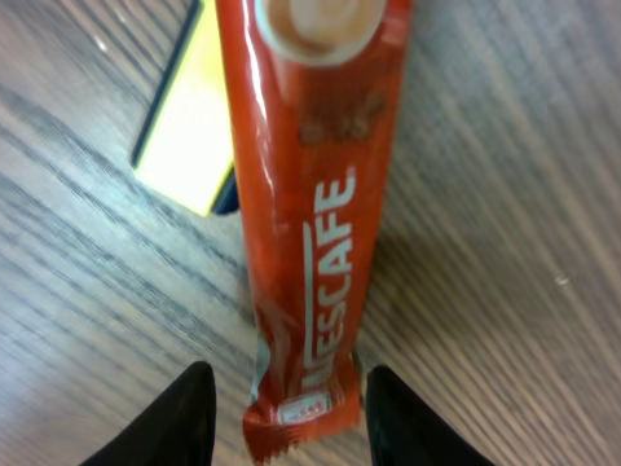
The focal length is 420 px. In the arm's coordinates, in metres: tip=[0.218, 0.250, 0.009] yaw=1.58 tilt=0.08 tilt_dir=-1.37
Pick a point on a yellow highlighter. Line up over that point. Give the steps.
Yellow highlighter: at (183, 159)
Going straight down, the gripper lands at: (294, 384)
Error right in the picture: about -0.021 m
Error up in the picture: about 0.051 m
Picture right, in the arm's axes = (cos(yaw), sin(yaw)) = (cos(1.58), sin(1.58)) = (-0.009, 1.000)
Picture up, in the arm's axes = (-sin(yaw), cos(yaw)) = (-1.000, -0.009)
Move = error right * picture right + error up * picture up = -0.021 * (-0.009, 1.000) + 0.051 * (-1.000, -0.009) = (-0.051, -0.021) m
Goal = tip + move = (0.218, 0.250) + (-0.051, -0.021) = (0.167, 0.229) m
Length of the move = sqrt((-0.051)^2 + (-0.021)^2) = 0.055 m
Lined up before the move (within 0.02 m)? 0.055 >= 0.02, so no
